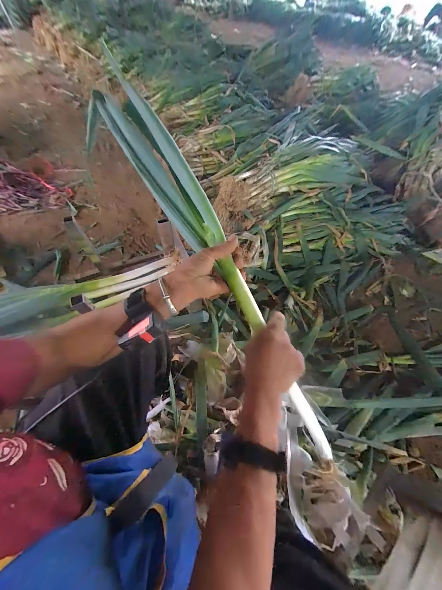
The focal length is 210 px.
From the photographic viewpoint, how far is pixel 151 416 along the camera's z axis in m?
0.64

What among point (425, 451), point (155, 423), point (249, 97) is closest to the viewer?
point (155, 423)

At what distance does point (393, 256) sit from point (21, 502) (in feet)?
4.95

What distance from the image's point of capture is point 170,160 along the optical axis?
1.140 feet

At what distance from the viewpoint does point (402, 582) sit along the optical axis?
0.38 m

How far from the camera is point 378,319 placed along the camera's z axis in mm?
919

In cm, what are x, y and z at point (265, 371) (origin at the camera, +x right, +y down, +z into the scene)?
(6.6, 11.2, 30.2)

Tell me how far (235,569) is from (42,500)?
0.641 feet

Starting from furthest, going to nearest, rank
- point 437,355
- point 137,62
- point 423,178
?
point 137,62
point 423,178
point 437,355

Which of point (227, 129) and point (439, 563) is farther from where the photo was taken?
point (227, 129)

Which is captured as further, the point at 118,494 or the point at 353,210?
the point at 353,210

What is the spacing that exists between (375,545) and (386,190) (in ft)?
5.15

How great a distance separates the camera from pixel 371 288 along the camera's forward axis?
40.23 inches

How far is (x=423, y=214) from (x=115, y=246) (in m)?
1.81

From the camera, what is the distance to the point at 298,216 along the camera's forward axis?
106.2 centimetres

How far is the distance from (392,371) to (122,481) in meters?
0.96

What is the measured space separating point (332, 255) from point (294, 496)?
3.127ft

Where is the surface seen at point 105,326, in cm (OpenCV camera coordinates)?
(-17.4, 4.7, 30.9)

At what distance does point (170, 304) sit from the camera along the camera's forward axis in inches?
12.30

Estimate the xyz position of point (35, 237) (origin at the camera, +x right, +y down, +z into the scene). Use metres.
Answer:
(-1.076, -0.333, 1.192)

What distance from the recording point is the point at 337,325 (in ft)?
2.88

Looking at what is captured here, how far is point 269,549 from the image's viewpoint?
0.20 meters

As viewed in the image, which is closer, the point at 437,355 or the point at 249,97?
the point at 437,355
